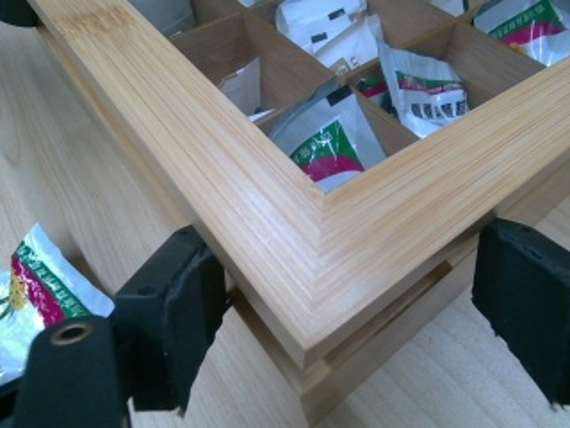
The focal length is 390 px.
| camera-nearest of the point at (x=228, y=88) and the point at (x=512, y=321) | point at (x=512, y=321) |
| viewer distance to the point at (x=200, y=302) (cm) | 7.9 |
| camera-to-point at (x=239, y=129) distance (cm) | 9.2 |
